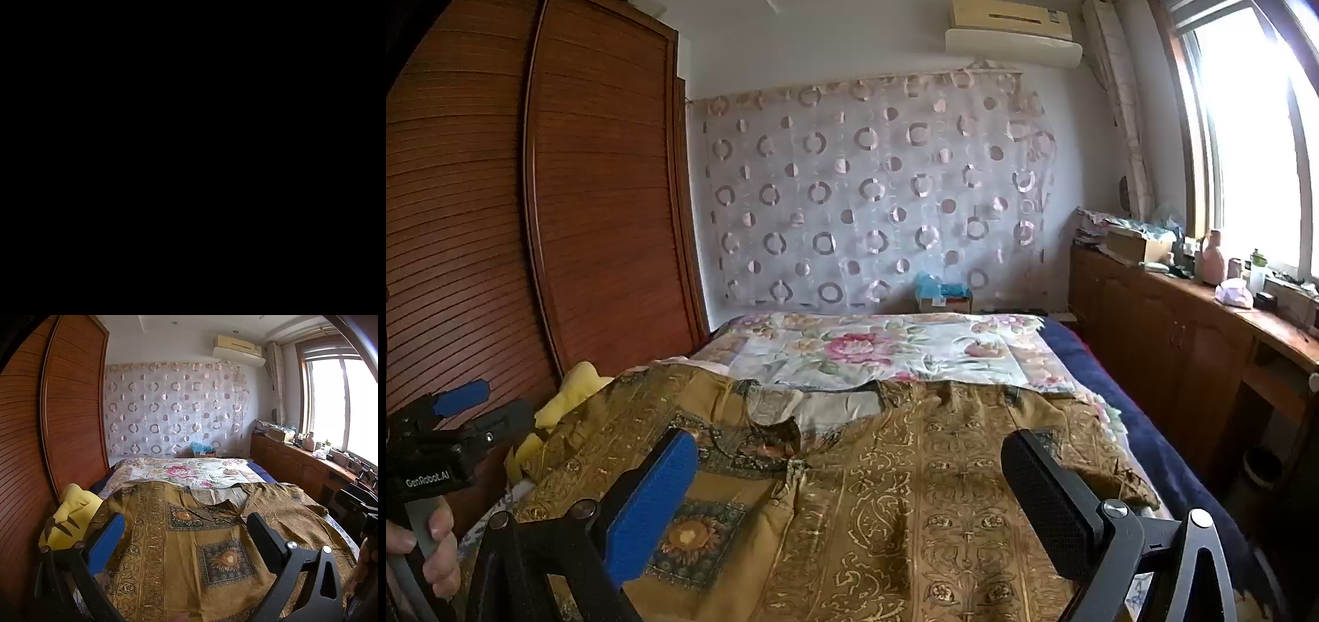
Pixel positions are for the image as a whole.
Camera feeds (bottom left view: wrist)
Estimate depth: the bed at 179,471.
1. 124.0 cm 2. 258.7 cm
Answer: 1. 124.0 cm
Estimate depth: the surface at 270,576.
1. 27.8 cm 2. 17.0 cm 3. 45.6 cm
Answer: 2. 17.0 cm
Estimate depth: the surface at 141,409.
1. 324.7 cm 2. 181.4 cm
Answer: 2. 181.4 cm
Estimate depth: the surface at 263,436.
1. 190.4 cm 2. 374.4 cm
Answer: 1. 190.4 cm
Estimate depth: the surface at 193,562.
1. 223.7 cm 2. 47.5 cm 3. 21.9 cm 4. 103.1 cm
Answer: 3. 21.9 cm
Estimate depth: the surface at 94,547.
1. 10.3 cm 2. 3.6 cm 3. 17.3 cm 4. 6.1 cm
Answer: 4. 6.1 cm
